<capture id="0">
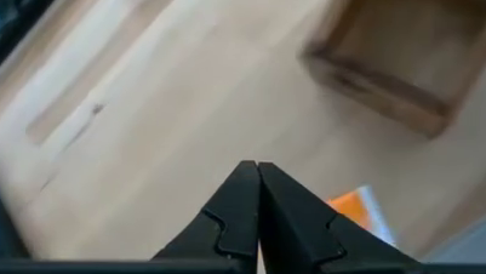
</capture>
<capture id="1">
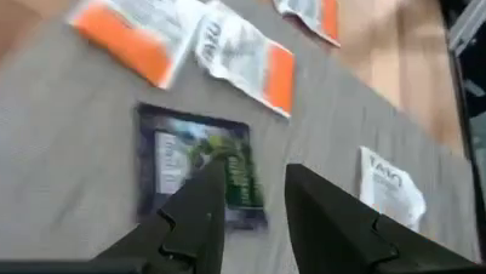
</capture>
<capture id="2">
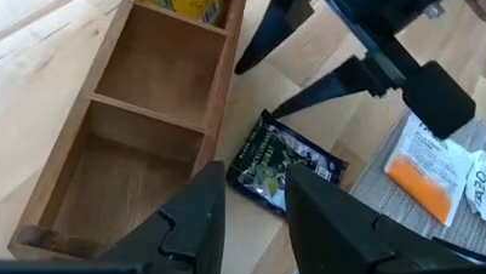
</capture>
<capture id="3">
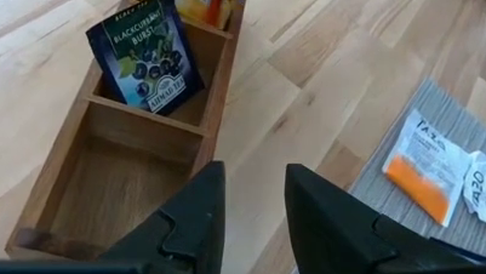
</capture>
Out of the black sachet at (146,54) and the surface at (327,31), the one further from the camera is the surface at (327,31).
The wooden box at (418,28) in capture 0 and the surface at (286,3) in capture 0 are 86mm apart.
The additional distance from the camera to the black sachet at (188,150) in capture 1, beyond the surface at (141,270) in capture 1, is 181mm.
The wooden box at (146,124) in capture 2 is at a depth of 218mm.
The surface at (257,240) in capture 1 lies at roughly 220mm from the camera.
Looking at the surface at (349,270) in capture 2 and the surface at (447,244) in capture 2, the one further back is the surface at (447,244) in capture 2.
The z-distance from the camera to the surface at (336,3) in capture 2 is 250mm.
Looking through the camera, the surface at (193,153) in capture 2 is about 239mm away.
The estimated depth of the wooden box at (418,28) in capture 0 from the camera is 233mm.
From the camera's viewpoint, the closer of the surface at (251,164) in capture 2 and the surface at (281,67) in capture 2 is the surface at (251,164) in capture 2.
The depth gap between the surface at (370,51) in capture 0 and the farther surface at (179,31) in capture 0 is 52mm.
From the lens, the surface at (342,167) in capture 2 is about 296mm away.
